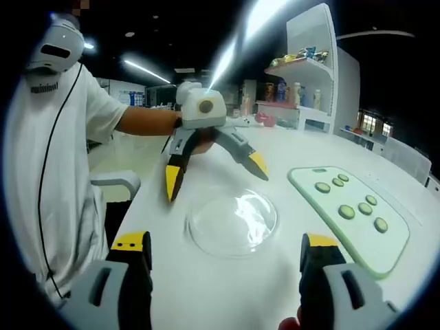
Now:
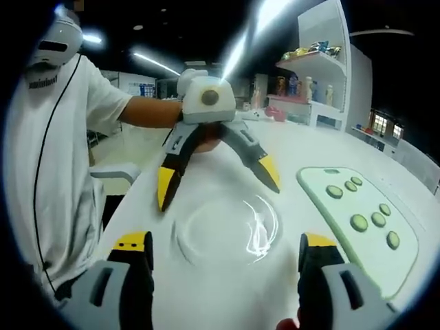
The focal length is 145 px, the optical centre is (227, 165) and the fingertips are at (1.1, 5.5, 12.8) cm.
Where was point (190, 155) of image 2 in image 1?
[189, 155]
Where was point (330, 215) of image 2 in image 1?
[319, 207]
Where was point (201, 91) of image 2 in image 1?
[198, 101]
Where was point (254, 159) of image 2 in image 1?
[245, 155]
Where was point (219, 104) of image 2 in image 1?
[213, 112]
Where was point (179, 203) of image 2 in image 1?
[183, 200]
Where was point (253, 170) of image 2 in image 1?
[244, 165]
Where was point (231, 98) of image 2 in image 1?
[222, 106]
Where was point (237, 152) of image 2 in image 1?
[229, 151]
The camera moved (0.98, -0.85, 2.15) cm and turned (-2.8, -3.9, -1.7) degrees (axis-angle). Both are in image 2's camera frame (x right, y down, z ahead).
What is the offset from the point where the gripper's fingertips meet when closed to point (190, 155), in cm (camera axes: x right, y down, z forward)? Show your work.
Match in image 1: (189, 155)
Lens distortion: small
With the camera's turn undone = (189, 155) rotated by (2.8, 3.9, 1.7) degrees = (200, 147)
Disparity in x = 200 - 190 = 10 px
Pixels from centre = 200 - 227 = -27 px
Depth = (focal length * move right - pixels from centre * move ahead) / disparity = (145 * 0.98 - (-27) * 2.15) / 10 = (142.1 - (-58.05)) / 10 = 200.15 / 10 = 20.0 cm
Right of the camera ~ -5.3 cm
Down from the camera ~ -1.5 cm
From the fingertips = (right, down, depth) - fingertips = (-5.3, -1.5, 20.0) - (1.1, 5.5, 12.8) = (-6.4, -7.0, 7.2) cm
Would closing now pinch that exact spot? no
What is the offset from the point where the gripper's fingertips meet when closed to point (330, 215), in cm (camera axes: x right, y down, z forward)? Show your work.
Match in image 1: (319, 207)
Lens distortion: too large to triangulate
Estimated depth ~ 14.4 cm
Right of the camera ~ 13.2 cm
Down from the camera ~ 6.4 cm
From the fingertips = (right, down, depth) - fingertips = (13.2, 6.4, 14.4) - (1.1, 5.5, 12.8) = (12.1, 0.9, 1.6) cm
Would closing now pinch that exact spot? no
